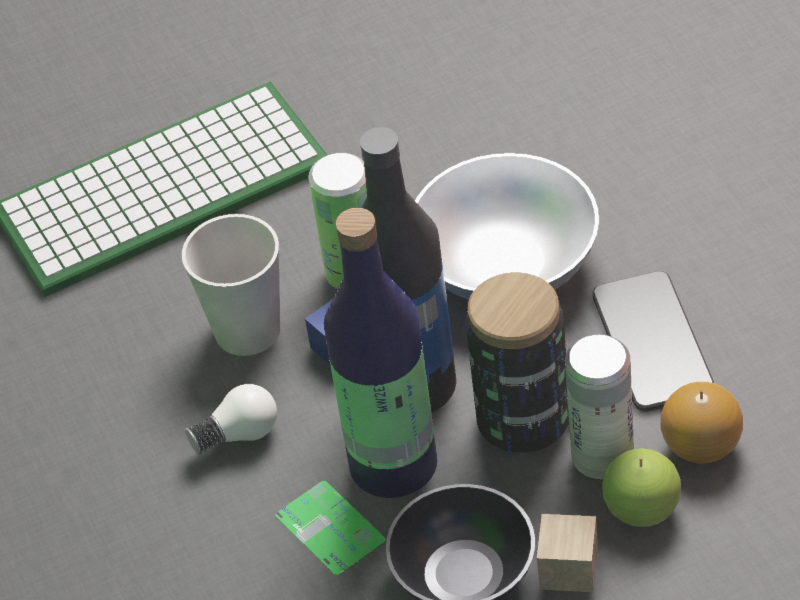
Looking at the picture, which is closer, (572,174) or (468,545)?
(468,545)

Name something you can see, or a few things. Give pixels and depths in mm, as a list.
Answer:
- keyboard (158,188): 2318 mm
- cube (567,553): 1963 mm

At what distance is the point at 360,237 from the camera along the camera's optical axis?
186.4 centimetres

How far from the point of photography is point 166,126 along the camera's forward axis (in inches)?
94.39

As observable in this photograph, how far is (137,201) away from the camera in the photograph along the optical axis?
7.576ft

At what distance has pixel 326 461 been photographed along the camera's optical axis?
2.104 m

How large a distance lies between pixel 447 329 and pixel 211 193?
1.107 feet

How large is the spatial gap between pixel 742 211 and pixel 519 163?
0.210 meters

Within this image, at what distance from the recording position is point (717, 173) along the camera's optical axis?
7.498 ft

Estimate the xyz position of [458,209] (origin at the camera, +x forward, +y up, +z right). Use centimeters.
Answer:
(225.5, 8.3, 5.4)

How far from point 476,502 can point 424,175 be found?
41.4 cm

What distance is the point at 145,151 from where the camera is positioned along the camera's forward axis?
7.719ft

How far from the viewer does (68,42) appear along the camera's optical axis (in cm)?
249.3

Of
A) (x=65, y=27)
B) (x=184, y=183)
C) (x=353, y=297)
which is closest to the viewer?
(x=353, y=297)

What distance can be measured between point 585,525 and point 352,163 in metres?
0.396

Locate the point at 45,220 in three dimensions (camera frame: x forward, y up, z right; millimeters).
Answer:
(2304, 75, -333)

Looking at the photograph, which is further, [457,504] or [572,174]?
[572,174]

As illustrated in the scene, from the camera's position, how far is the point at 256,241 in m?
2.169
